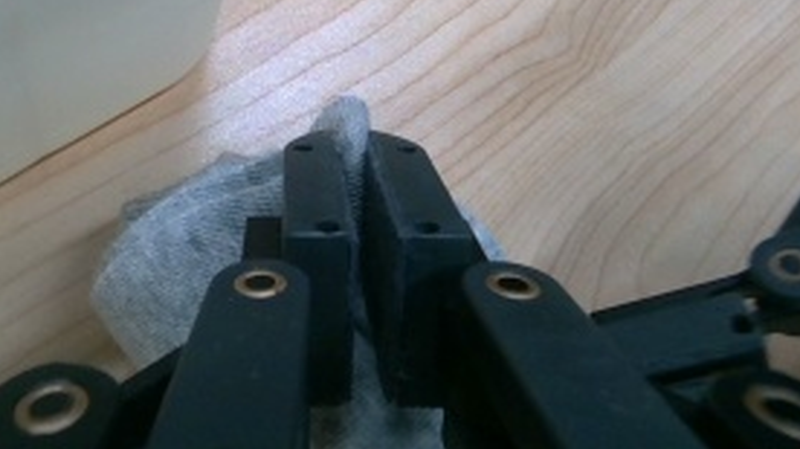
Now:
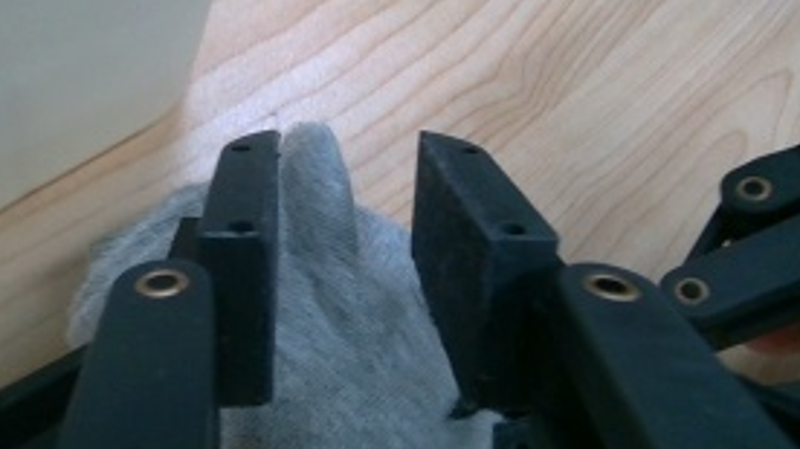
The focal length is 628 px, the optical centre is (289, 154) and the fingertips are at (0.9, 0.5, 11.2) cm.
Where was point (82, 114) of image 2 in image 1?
[96, 72]
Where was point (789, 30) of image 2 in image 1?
out of view
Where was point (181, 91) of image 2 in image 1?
[203, 50]
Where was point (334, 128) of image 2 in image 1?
[368, 90]
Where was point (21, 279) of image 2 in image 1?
[37, 248]
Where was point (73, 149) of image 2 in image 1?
[89, 112]
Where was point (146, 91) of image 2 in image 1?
[165, 51]
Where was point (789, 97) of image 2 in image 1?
out of view
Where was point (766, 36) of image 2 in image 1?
out of view
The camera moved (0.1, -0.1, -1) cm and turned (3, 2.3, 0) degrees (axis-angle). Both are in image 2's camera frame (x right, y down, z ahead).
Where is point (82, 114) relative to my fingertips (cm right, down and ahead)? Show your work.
Same point in image 1: (96, 72)
Lens distortion: small
Without the rotation = (96, 72) rotated by (-3, -2.3, 0) degrees = (69, 104)
Parallax in x = 69 - 82 = -13 px
Pixels from centre = 69 - 289 = -220 px
Depth = (focal length * move right - pixels from centre * move ahead) / parallax = (628 * 0.1 - (-220) * (-1)) / (-13) = (62.8 - 220) / (-13) = -157.2 / (-13) = 12.1 cm
Right of the camera = (x - centre x) * depth / focal length = (82 - 289) * 12.1 / 628 = -4.0 cm
Down from the camera = (y - centre y) * depth / focal length = (114 - 154) * 12.1 / 628 = -0.8 cm
Offset = (right, down, depth) - fingertips = (-4.0, -0.8, 12.1) - (0.9, 0.5, 11.2) = (-4.9, -1.3, 0.9) cm
Between the fingers? maybe
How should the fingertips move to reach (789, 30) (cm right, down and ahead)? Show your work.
Same point in image 1: out of view, so can't triangulate
Depth: about 24.2 cm
Right of the camera: about 19.5 cm
Down from the camera: about -4.9 cm
Offset = (right, down, depth) - fingertips = (19.5, -4.9, 24.2) - (0.9, 0.5, 11.2) = (18.6, -5.4, 13.0) cm
Between the fingers? no
